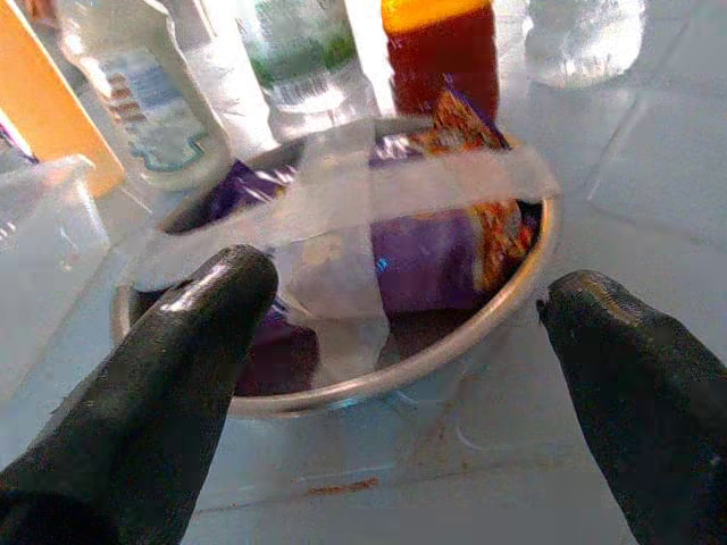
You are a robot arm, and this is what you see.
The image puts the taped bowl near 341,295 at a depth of 14.2 centimetres.
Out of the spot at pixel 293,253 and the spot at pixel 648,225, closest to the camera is the spot at pixel 293,253.
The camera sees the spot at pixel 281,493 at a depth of 13.0 centimetres.
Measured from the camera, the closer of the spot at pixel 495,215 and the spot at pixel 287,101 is the spot at pixel 495,215.
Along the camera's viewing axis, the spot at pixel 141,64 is 25.7 centimetres out.
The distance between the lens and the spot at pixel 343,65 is 23.5 centimetres.
